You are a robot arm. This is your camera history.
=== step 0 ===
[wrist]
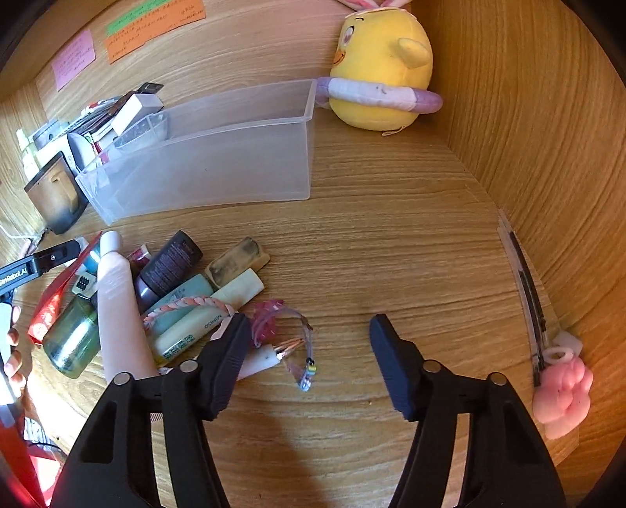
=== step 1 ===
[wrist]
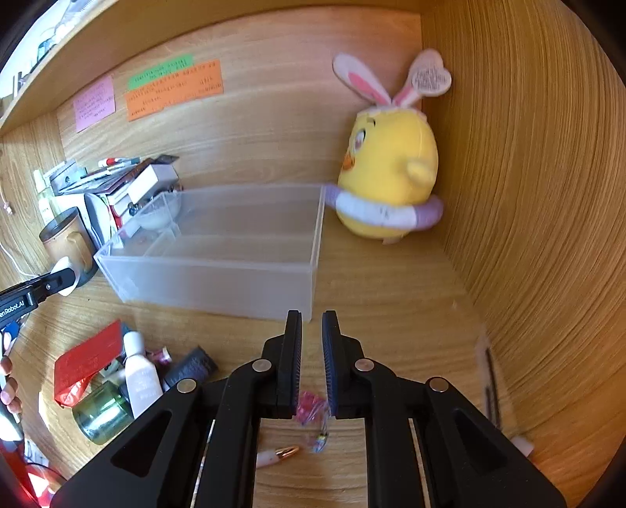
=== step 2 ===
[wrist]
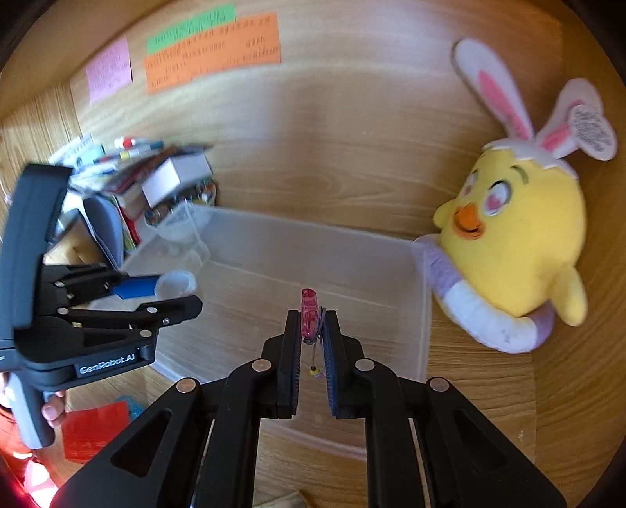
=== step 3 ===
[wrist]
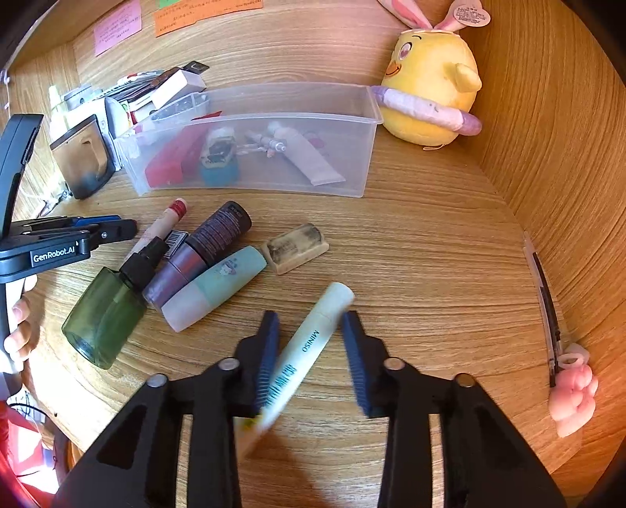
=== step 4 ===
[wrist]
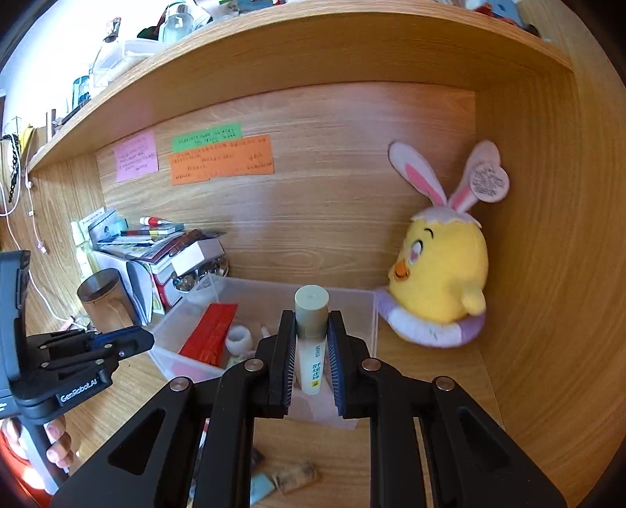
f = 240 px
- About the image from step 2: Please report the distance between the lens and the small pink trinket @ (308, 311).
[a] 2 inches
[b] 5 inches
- b
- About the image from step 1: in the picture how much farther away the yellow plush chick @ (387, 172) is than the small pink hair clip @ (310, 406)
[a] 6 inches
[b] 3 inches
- b
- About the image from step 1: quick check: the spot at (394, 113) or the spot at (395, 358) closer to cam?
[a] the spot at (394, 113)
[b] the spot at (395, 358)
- b
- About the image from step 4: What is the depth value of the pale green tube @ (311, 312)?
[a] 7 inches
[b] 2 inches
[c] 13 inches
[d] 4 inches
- d
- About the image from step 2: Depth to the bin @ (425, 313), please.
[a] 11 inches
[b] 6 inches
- b
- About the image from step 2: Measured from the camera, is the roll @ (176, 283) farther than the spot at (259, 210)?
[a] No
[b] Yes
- a
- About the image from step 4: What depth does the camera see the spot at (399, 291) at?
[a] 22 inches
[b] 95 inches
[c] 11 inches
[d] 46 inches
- c
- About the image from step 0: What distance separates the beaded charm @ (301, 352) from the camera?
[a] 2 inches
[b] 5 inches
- b
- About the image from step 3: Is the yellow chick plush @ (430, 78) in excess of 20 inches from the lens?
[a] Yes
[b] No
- b
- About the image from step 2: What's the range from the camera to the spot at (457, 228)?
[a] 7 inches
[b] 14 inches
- a
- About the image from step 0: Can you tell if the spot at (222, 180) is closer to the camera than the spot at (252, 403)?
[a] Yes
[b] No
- b
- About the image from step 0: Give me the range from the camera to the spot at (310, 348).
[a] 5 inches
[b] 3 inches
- a
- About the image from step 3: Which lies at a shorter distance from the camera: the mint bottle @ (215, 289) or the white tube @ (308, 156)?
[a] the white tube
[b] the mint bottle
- b
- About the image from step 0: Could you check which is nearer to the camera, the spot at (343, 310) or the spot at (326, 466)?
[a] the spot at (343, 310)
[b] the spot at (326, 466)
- b
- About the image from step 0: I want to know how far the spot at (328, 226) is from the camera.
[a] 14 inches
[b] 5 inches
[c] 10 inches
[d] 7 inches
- d
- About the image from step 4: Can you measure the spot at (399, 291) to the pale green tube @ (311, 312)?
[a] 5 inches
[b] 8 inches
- b
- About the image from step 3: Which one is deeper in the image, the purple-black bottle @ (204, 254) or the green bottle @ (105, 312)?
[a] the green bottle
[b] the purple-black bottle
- b
